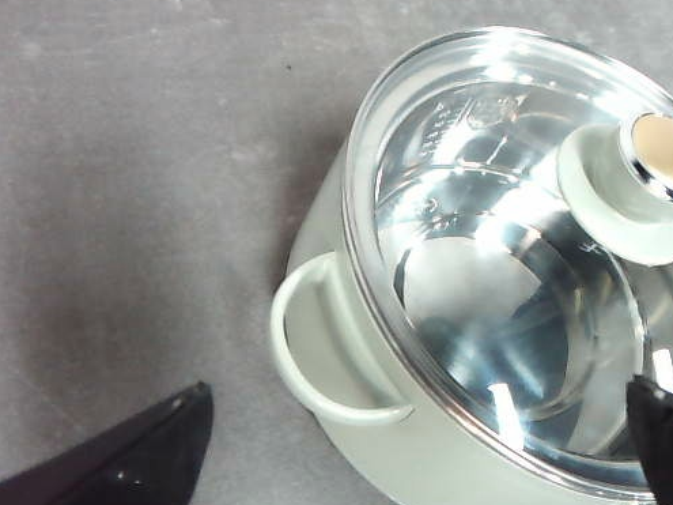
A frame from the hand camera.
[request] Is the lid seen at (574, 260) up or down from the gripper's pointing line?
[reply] down
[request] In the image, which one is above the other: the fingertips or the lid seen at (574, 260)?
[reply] the lid seen at (574, 260)
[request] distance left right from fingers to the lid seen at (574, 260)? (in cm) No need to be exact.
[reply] 10 centimeters right
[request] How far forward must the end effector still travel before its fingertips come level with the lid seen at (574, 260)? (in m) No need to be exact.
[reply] 0.28 meters
